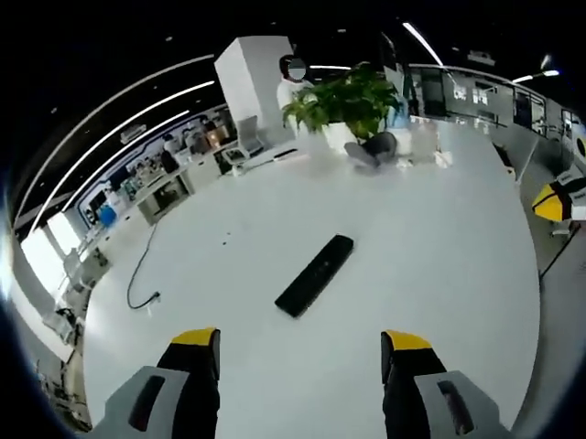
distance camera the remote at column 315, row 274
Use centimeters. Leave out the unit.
27.1

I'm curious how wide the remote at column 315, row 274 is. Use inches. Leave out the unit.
1.6

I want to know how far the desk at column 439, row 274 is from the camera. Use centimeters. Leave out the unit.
21.5

